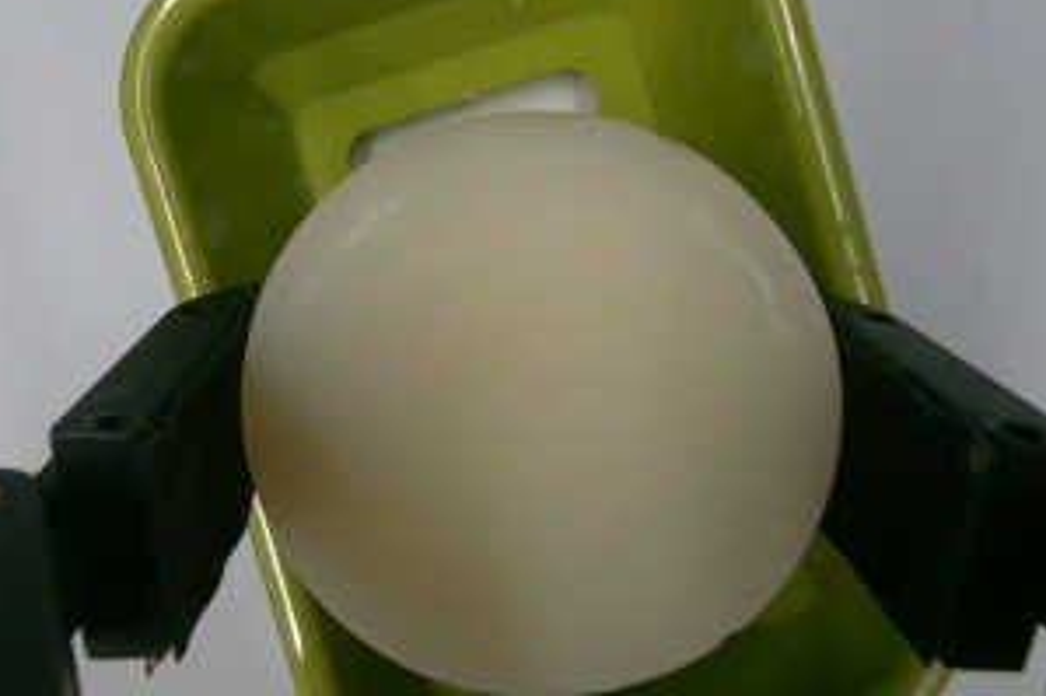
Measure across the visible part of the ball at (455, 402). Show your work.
Physical size ≈ 5.9 cm
Edges: (243, 402), (837, 402)
Apparent size = 837 - 243 = 594 px
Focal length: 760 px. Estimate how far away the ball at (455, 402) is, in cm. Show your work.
Distance from the camera = focal length × physical size / apparent size = 760 × 5.9 / 594 = 7.5 cm
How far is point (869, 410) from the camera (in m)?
0.077
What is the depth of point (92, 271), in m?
0.146
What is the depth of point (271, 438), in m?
0.076
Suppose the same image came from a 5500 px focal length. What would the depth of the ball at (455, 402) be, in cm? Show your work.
Distance from the camera = focal length × physical size / apparent size = 5500 × 5.9 / 594 = 54.6 cm
